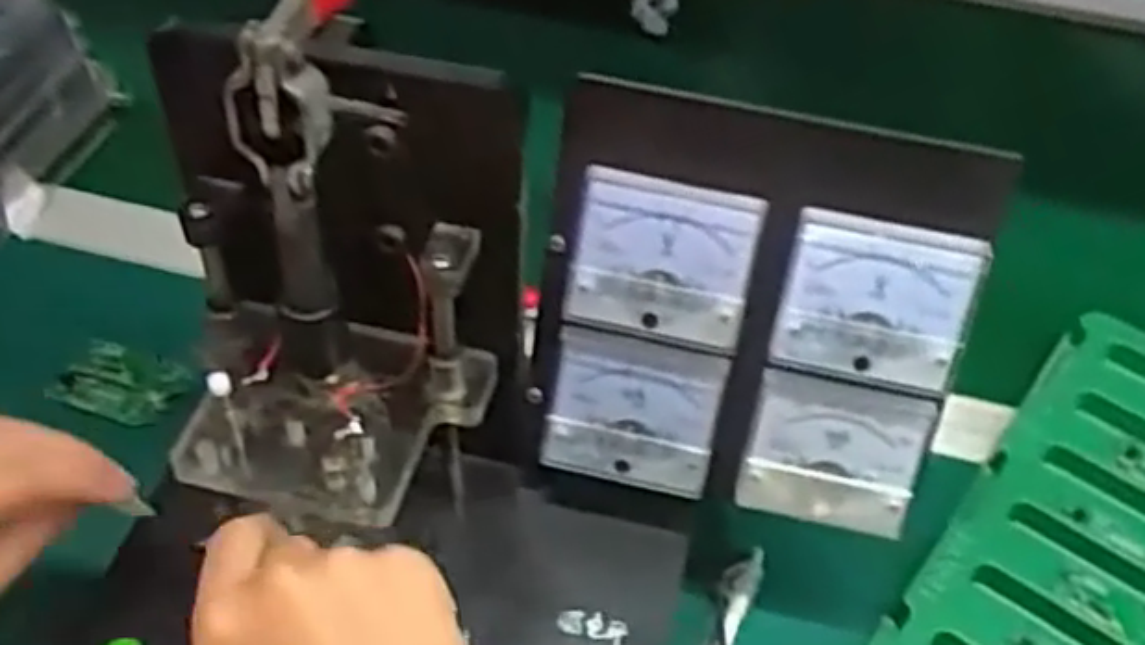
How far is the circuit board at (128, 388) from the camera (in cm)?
57.0
